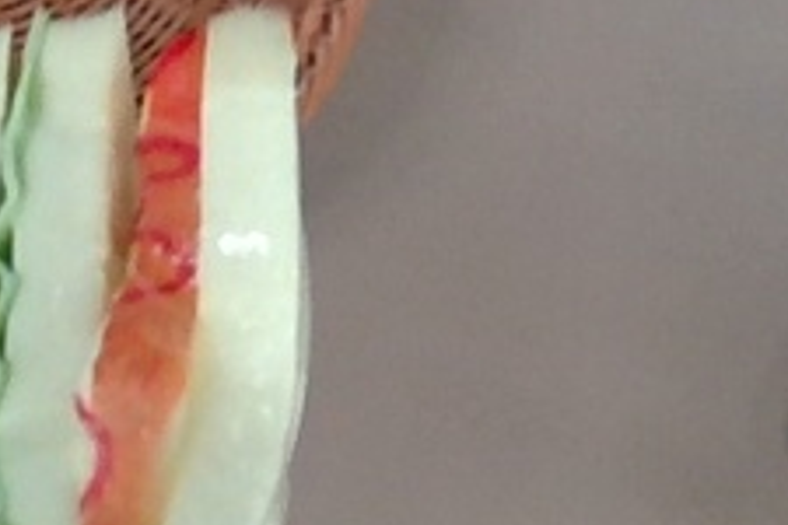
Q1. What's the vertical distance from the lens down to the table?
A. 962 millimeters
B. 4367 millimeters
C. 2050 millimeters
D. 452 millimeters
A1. D

